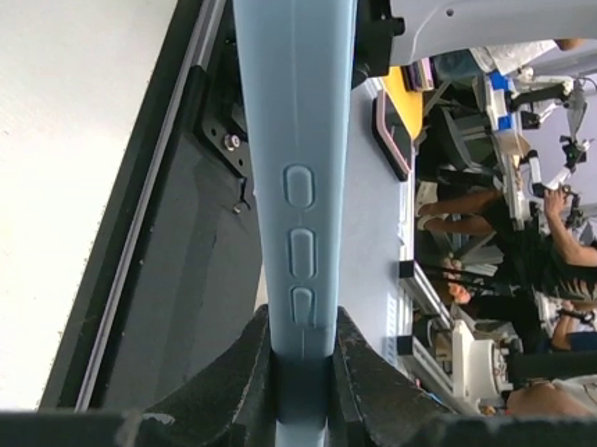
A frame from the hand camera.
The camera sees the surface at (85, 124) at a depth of 33 cm.
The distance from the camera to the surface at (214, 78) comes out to 45 cm.
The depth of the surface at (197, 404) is 8 cm.
